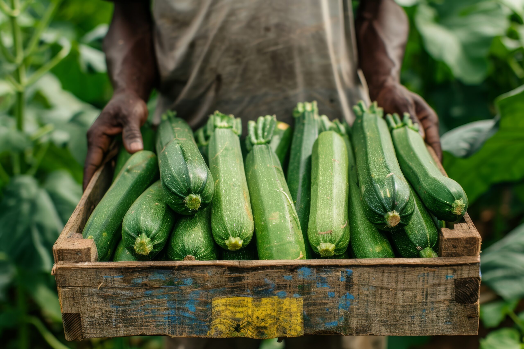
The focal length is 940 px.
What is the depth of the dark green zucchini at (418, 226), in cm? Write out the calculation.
Opposite edges: (410, 186), (410, 257)
True size ≈ 7.9 cm
Apparent size = 257 − 186 = 71 px
Distance = focal length × true size / apparent size = 940 × 7.9 / 71 = 104.6 cm
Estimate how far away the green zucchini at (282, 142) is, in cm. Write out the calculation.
Opposite edges: (290, 127), (283, 171)
True size ≈ 5.9 cm
Apparent size = √((290 − 283)² + (171 − 127)²) = 45 px
Distance = focal length × true size / apparent size = 940 × 5.9 / 45 = 123.2 cm
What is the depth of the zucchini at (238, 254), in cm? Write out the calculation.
Opposite edges: (221, 253), (257, 252)
True size ≈ 4.1 cm
Apparent size = √((257 − 221)² + (253 − 252)²) = 36 px
Distance = focal length × true size / apparent size = 940 × 4.1 / 36 = 107.1 cm
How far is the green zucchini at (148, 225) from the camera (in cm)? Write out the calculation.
Opposite edges: (152, 184), (152, 258)
True size ≈ 8.2 cm
Apparent size = 258 − 184 = 74 px
Distance = focal length × true size / apparent size = 940 × 8.2 / 74 = 104.2 cm
